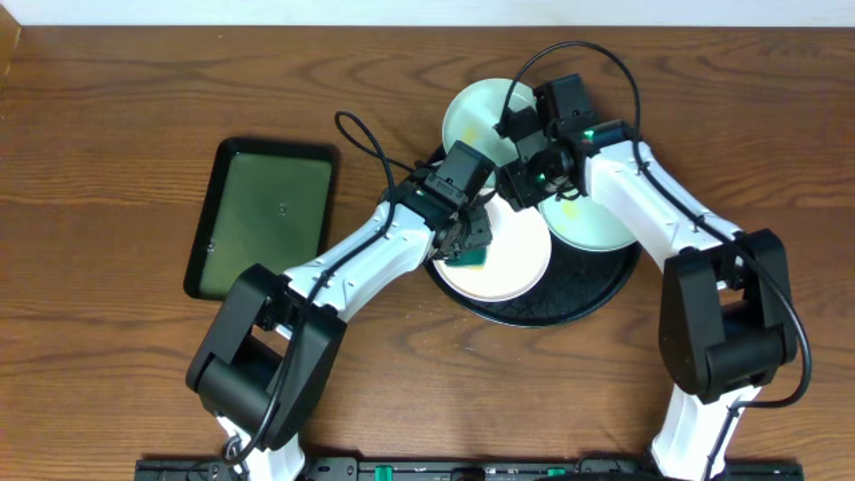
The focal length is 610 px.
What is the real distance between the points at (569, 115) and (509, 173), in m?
0.132
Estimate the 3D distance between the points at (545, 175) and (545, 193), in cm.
4.9
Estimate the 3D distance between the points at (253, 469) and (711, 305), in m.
0.446
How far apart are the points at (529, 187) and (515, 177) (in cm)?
2.5
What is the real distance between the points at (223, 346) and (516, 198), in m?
0.488
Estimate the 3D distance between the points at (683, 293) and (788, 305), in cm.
9.3
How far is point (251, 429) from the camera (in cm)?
47.0
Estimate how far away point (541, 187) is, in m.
0.811
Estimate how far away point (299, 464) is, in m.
0.671
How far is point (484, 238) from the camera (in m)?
0.792
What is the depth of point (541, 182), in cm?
80.0
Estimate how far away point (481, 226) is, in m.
0.794
